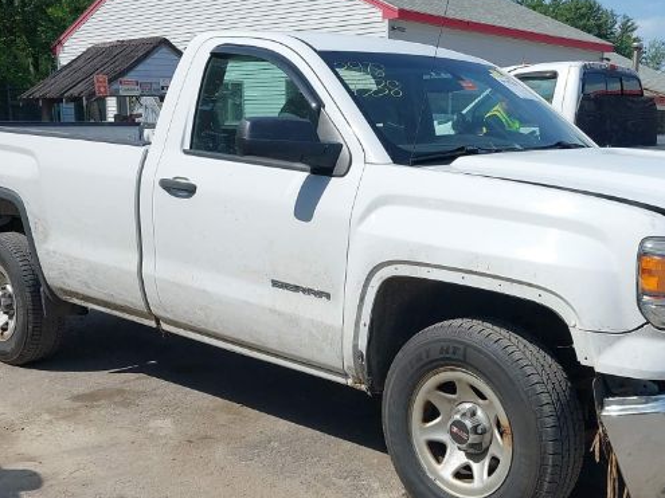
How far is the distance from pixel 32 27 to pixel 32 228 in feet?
131

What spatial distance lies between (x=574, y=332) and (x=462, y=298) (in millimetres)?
739

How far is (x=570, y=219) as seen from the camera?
10.8 feet

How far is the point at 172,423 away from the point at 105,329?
2359 mm

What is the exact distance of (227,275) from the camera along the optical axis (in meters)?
4.53

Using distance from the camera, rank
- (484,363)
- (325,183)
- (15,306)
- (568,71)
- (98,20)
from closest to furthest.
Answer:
(484,363)
(325,183)
(15,306)
(568,71)
(98,20)

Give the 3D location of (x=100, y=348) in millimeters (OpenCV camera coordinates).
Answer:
(-1636, 709, 6742)

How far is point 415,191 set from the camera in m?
3.77

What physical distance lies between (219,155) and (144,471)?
1567 mm

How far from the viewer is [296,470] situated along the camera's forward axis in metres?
4.47

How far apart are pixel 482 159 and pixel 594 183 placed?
0.60 m

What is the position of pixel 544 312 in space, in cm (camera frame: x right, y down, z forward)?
(84, 25, 362)

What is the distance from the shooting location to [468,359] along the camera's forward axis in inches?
138

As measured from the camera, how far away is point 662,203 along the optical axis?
3.22 m

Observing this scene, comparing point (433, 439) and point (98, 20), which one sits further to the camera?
point (98, 20)

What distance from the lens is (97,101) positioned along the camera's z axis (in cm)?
2499

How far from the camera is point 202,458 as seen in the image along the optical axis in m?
4.62

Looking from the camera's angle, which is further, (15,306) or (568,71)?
(568,71)

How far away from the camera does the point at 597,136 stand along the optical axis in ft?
36.3

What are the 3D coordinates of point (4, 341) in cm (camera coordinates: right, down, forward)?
(-208, 60, 614)

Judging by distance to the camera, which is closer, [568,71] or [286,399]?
[286,399]

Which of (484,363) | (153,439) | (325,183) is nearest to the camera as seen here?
(484,363)

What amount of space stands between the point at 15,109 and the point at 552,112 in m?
33.3
